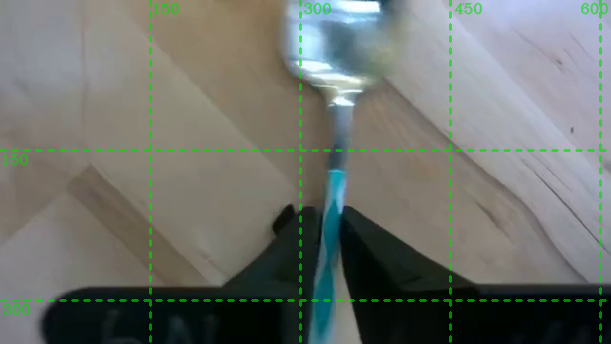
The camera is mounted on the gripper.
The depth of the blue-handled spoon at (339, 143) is 9.6 cm.
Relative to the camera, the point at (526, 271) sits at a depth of 10.4 cm.
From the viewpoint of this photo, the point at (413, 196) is 10.2 cm away.
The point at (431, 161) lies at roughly 10.2 cm from the camera.
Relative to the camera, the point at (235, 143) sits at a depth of 9.8 cm.
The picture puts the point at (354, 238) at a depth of 8.5 cm.
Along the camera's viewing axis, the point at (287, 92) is 9.9 cm out.
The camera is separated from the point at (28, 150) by 9.4 cm.
